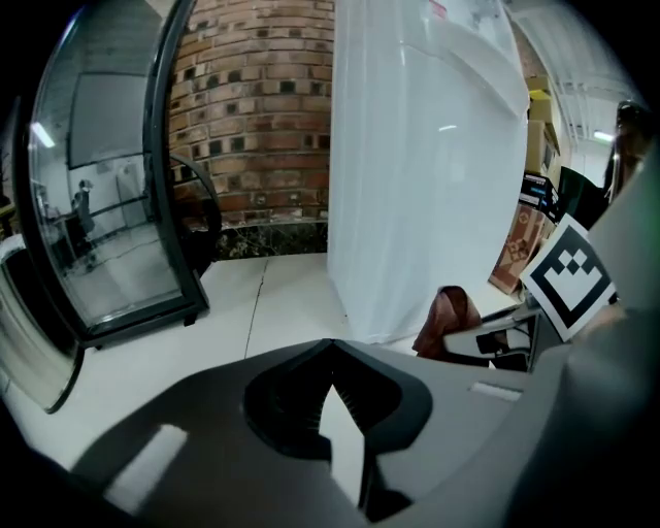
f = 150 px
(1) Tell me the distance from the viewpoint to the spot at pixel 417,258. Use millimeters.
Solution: Looks like 164 millimeters.
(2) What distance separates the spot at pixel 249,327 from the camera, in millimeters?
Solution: The spot at pixel 249,327 sits about 279 millimeters away.
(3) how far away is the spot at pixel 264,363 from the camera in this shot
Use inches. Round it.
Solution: It's roughly 3 inches from the lens.
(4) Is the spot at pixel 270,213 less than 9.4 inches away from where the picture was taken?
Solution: no
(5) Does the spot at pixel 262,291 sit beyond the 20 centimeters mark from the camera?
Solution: yes
